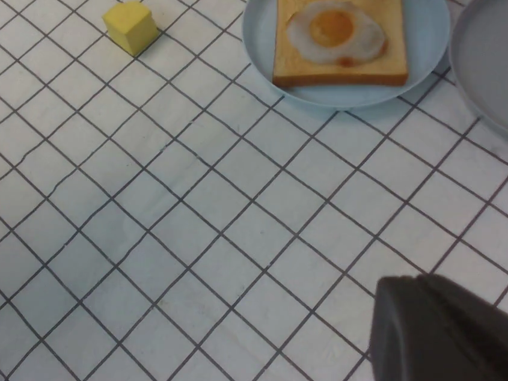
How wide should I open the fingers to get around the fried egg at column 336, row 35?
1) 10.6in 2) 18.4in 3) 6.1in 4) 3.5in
4
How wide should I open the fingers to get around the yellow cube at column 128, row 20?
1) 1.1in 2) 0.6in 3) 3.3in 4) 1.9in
4
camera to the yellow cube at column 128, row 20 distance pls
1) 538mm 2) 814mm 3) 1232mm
1
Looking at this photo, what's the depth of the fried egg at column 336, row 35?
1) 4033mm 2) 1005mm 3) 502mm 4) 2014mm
3
